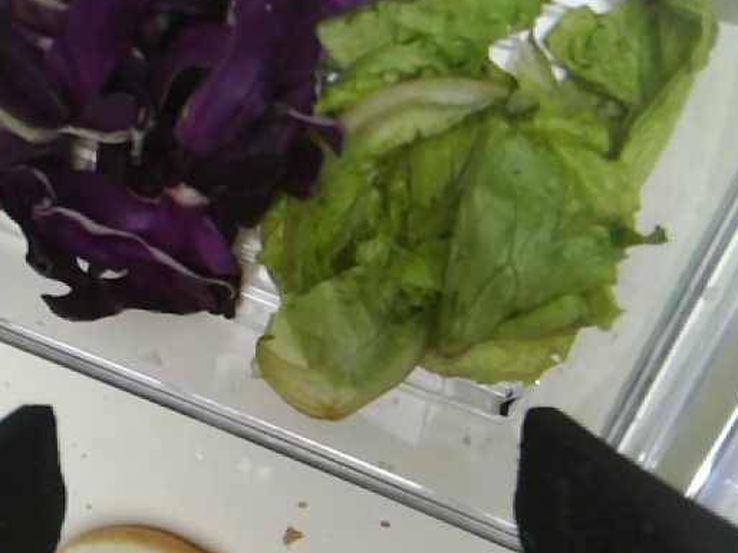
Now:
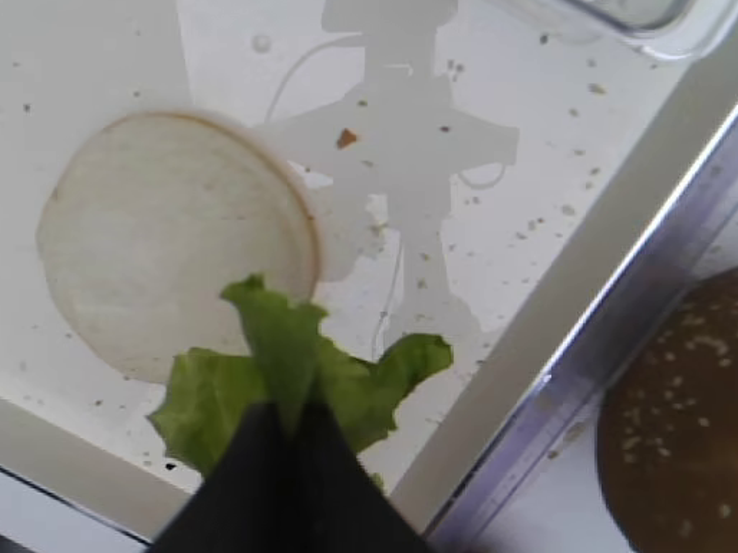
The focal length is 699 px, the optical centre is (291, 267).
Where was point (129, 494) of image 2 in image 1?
out of view
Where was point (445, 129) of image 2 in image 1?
[384, 527]
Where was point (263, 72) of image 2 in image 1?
[203, 482]
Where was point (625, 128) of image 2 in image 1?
hidden
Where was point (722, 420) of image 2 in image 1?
out of view
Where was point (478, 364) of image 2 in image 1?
out of view
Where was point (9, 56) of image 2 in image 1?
out of view
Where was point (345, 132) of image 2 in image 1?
[290, 529]
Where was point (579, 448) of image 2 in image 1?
out of view
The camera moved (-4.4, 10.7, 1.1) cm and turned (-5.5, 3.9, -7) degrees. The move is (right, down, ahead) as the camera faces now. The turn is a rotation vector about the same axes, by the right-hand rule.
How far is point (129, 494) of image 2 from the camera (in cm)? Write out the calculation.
In image 1: out of view, so can't triangulate
Depth by eye ≈ 27.7 cm
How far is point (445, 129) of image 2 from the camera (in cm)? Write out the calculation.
In image 1: (384, 527)
Lens distortion: small
Corrected for the turn = (384, 527) rotated by (5.5, -3.9, 7) degrees = (307, 458)
Disparity in y = 458 - 129 = 329 px
Pixels from centre = 458 - 267 = 191 px
Depth = (focal length * move down - pixels from centre * move ahead) / disparity = (699 * 10.7 - 191 * 1.1) / 329 = (7479.3 - 210.1) / 329 = 7269.2 / 329 = 22.1 cm
